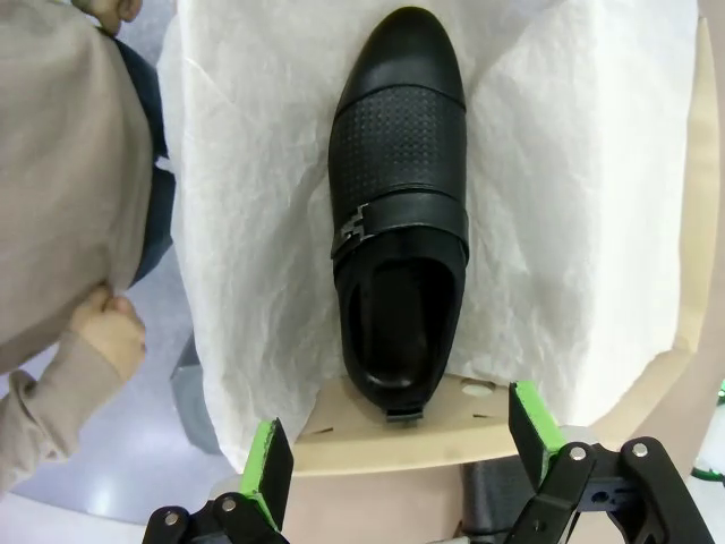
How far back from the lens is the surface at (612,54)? around 174 mm
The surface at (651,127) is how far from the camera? around 227 mm
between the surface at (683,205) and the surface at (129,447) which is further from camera the surface at (129,447)
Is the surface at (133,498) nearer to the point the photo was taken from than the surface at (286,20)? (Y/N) N
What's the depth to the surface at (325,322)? around 314 mm
